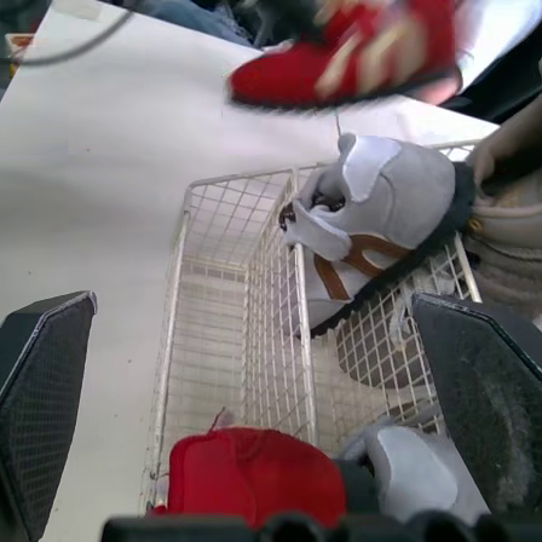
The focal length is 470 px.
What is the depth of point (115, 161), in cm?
43.8
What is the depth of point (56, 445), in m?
0.079
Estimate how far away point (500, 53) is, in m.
0.842
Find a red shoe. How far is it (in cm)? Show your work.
Position in the image: (252, 476)
Opposite edges: (169, 465), (345, 489)
Apparent size = √((345 − 169)² + (489 − 465)²) = 178 px
Physical size ≈ 5.9 cm
Depth = focal length × physical size ÷ apparent size = 470 × 5.9 ÷ 178 = 15.6 cm
